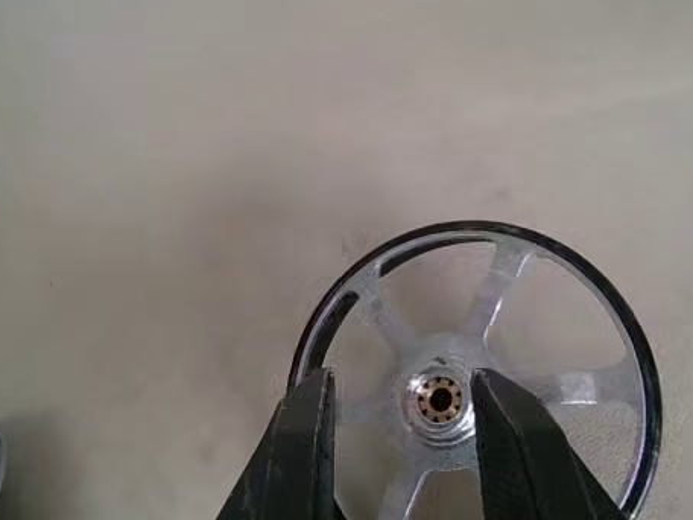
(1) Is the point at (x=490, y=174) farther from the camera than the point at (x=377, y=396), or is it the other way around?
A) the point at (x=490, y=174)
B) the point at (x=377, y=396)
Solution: A
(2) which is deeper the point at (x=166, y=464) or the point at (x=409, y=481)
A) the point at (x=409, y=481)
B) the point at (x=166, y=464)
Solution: B
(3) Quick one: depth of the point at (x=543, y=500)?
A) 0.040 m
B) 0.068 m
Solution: B
